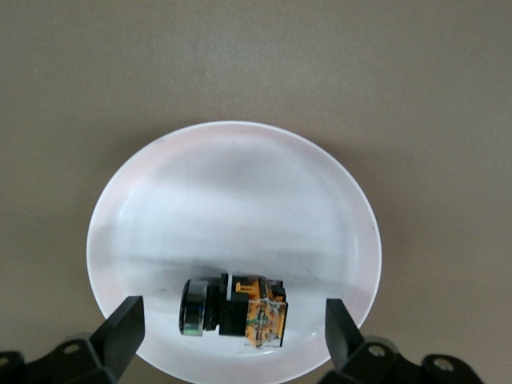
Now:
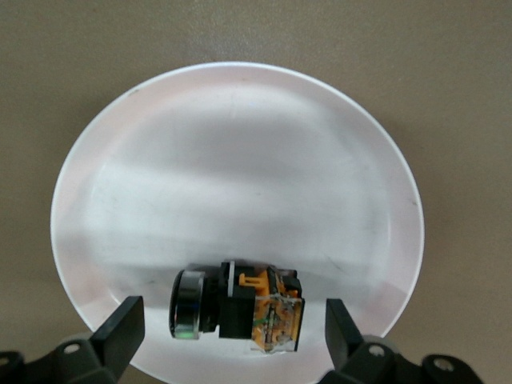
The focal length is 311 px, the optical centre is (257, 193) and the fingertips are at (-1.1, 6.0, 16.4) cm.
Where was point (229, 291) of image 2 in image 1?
[228, 296]
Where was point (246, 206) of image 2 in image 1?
[242, 228]
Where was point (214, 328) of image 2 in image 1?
[214, 327]
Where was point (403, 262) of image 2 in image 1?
[367, 275]
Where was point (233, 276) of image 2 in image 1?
[231, 284]
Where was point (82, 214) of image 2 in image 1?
[110, 233]
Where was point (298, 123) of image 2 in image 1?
[283, 164]
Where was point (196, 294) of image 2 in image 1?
[201, 298]
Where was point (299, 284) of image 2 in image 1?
[284, 291]
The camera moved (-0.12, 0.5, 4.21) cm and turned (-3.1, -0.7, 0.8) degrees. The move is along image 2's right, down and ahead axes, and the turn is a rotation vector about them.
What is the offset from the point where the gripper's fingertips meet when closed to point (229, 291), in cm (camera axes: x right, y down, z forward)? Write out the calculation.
Same point in image 1: (228, 296)
Lens distortion: small
With the camera's turn undone = (228, 296) rotated by (3.1, 0.7, -0.8) degrees = (234, 278)
Disparity in y = 278 - 291 = -13 px
Pixels from centre = 278 - 193 = 85 px
Depth = (focal length · move down - pixels from centre · move ahead) / disparity = (311 · 0.5 - 85 · 4.21) / (-13) = (155.5 - 357.85) / (-13) = -202.35 / (-13) = 15.6 cm
Right of the camera = (x - centre x) · depth / focal length = (229 - 257) · 15.6 / 311 = -1.4 cm
Down from the camera = (y - centre y) · depth / focal length = (291 - 193) · 15.6 / 311 = 4.9 cm
From the fingertips = (right, down, depth) - fingertips = (-1.4, 4.9, 15.6) - (-1.1, 6.0, 16.4) = (-0.3, -1.1, -0.8) cm
If I closed now, would that point be between the fingertips? maybe
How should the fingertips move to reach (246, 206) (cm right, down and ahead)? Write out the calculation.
Same point in image 1: (242, 228)
Lens distortion: small
With the camera's turn undone = (242, 228) rotated by (3.1, 0.7, -0.8) degrees = (246, 211)
Disparity in y = 211 - 206 = 5 px, too small to triangulate
Depth by eye ≈ 16.5 cm
Right of the camera = (x - centre x) · depth / focal length = (246 - 257) · 16.5 / 311 = -0.6 cm
Down from the camera = (y - centre y) · depth / focal length = (206 - 193) · 16.5 / 311 = 0.7 cm
From the fingertips = (right, down, depth) - fingertips = (-0.6, 0.7, 16.5) - (-1.1, 6.0, 16.4) = (0.5, -5.3, 0.1) cm
If I closed now, would that point be between the fingertips? no
